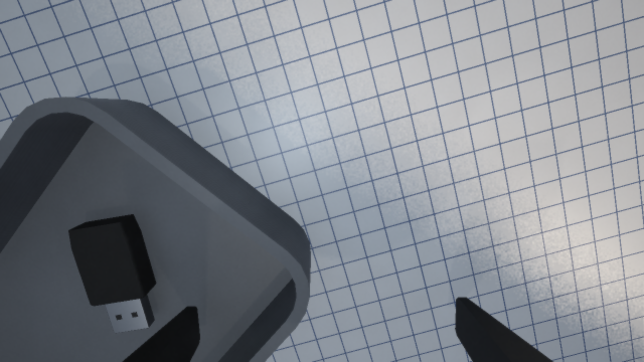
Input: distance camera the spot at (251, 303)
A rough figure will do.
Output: About 120 mm.
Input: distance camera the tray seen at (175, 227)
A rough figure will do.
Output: Around 114 mm.
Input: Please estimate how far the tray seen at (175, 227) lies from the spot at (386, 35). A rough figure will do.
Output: Somewhere around 92 mm.
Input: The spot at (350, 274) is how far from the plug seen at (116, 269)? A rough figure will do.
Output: I get 76 mm.
